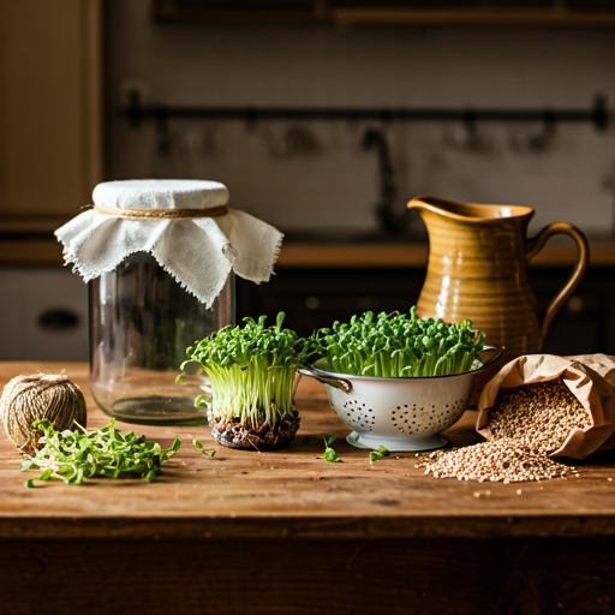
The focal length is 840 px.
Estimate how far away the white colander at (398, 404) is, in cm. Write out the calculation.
Endpoints: (293, 381), (499, 358)
Physical size: about 23.7 cm
Size in the image = sqrt((499 - 293)^2 + (381 - 358)^2) = 207 px
Distance from the camera = focal length * physical size / size in the image = 840 * 23.7 / 207 = 96.2 cm
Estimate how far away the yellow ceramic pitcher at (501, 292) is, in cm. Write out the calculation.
Endpoints: (426, 273), (584, 272)
Physical size: about 21.7 cm
Size in the image = sqrt((584 - 426)^2 + (273 - 272)^2) = 158 px
Distance from the camera = focal length * physical size / size in the image = 840 * 21.7 / 158 = 115.4 cm
